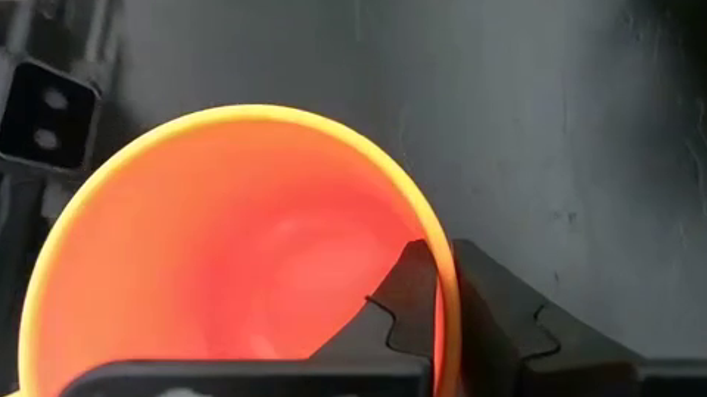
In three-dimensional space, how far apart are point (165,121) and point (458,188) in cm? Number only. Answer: 14.1
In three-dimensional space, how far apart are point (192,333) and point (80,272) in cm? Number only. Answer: 3.6
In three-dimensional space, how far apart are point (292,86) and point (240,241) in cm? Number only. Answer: 10.3
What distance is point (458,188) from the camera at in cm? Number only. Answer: 19.4
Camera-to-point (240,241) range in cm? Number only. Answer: 13.9
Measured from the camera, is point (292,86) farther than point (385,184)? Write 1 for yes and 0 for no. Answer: 1
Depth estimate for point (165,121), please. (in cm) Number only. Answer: 23.1
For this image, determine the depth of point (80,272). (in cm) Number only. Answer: 10.8
